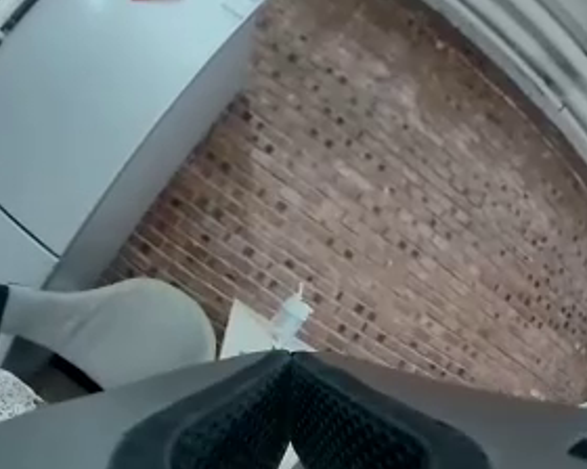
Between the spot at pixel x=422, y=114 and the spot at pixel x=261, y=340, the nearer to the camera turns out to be the spot at pixel x=261, y=340.
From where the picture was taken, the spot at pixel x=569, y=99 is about 4.4 feet away.
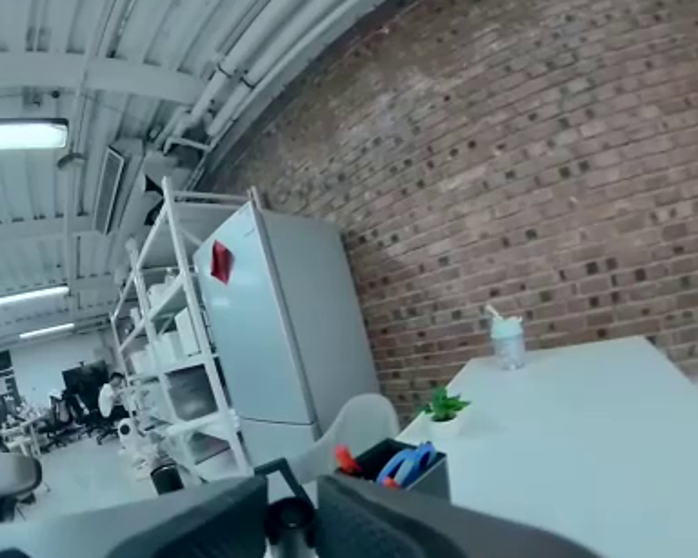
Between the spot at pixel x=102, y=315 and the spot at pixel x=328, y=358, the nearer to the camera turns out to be the spot at pixel x=328, y=358.
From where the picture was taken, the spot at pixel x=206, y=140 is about 6.2 feet away.
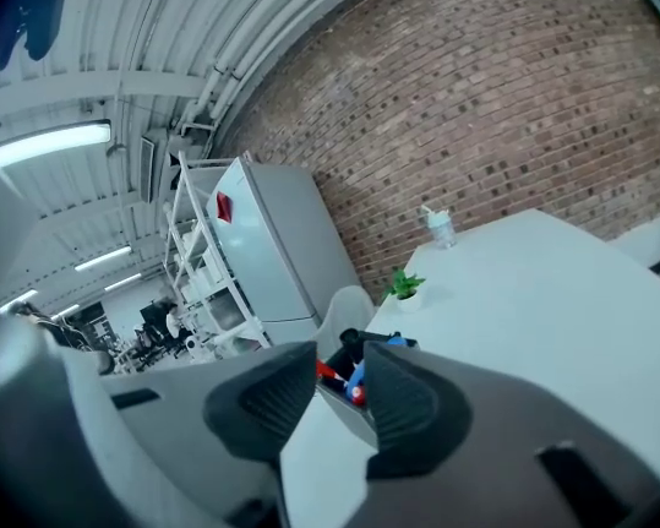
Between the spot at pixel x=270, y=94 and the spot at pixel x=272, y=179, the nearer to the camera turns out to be the spot at pixel x=272, y=179.
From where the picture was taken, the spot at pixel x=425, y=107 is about 2.3 feet away.
